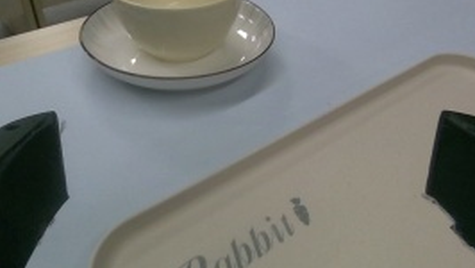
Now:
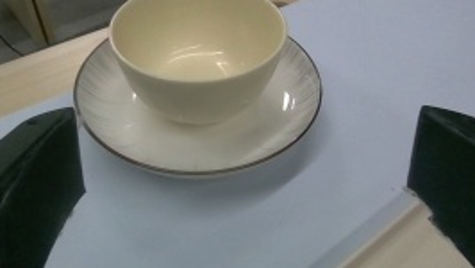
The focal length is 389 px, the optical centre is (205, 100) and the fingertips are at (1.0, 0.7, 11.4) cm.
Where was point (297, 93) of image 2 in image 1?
[254, 32]
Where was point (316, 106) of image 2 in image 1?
[270, 41]
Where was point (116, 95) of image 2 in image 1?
[113, 44]
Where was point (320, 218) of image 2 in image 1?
[271, 120]
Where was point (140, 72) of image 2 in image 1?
[131, 5]
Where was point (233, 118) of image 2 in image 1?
[205, 57]
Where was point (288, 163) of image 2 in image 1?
[249, 87]
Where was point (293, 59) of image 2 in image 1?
[252, 14]
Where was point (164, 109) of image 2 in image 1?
[150, 41]
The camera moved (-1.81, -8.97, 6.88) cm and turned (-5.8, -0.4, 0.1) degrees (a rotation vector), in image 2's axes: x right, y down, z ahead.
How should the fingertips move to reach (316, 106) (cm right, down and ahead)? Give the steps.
In image 1: (270, 41)
Lens distortion: small
With the camera's turn undone = (270, 41) rotated by (5.8, 0.4, -0.1) degrees = (274, 0)
Disparity in y = 0 - 106 = -106 px
Pixels from centre = 0 - 100 = -100 px
Depth = (focal length * move down - pixels from centre * move ahead) / disparity = (389 * (-8.97) - (-100) * 6.88) / (-106) = (-3489.33 - (-688)) / (-106) = -2801.33 / (-106) = 26.4 cm
Right of the camera = (x - centre x) * depth / focal length = (316 - 205) * 26.4 / 389 = 7.5 cm
Down from the camera = (y - centre y) * depth / focal length = (106 - 100) * 26.4 / 389 = 0.4 cm
From the fingertips = (right, down, depth) - fingertips = (7.5, 0.4, 26.4) - (1.0, 0.7, 11.4) = (6.5, -0.3, 15.0) cm
Between the fingers? no
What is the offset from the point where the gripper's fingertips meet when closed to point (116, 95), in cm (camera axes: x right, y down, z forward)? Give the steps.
In image 1: (113, 44)
Lens distortion: small
With the camera's turn undone = (113, 44) rotated by (5.8, 0.4, -0.1) degrees = (114, 3)
Disparity in y = 3 - 95 = -92 px
Pixels from centre = 3 - 100 = -97 px
Depth = (focal length * move down - pixels from centre * move ahead) / disparity = (389 * (-8.97) - (-97) * 6.88) / (-92) = (-3489.33 - (-667.36)) / (-92) = -2821.97 / (-92) = 30.7 cm
Right of the camera = (x - centre x) * depth / focal length = (116 - 205) * 30.7 / 389 = -7.0 cm
Down from the camera = (y - centre y) * depth / focal length = (95 - 100) * 30.7 / 389 = -0.4 cm
From the fingertips = (right, down, depth) - fingertips = (-7.0, -0.4, 30.7) - (1.0, 0.7, 11.4) = (-8.0, -1.1, 19.3) cm
Between the fingers? no
